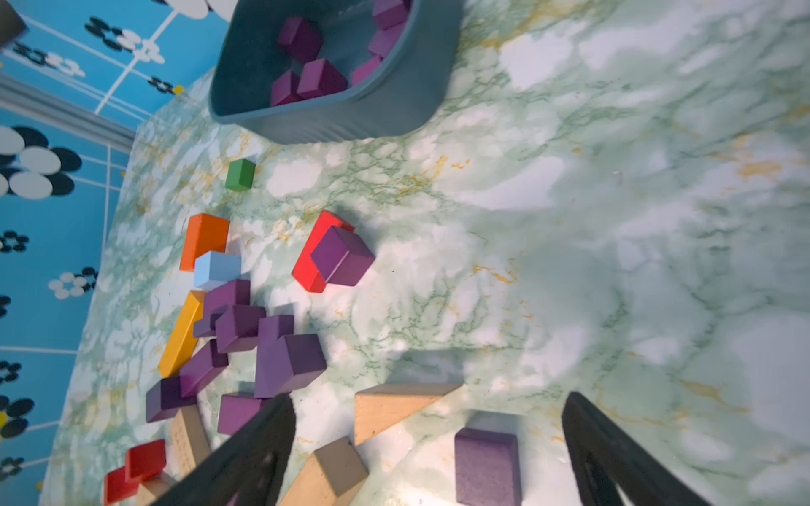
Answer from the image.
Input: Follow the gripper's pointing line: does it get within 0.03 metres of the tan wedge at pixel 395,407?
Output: nope
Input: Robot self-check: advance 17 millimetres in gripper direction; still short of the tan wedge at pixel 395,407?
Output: yep
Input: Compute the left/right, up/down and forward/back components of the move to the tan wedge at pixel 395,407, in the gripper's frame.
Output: left by 0.015 metres, down by 0.054 metres, forward by 0.039 metres
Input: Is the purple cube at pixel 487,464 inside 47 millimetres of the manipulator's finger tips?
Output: nope
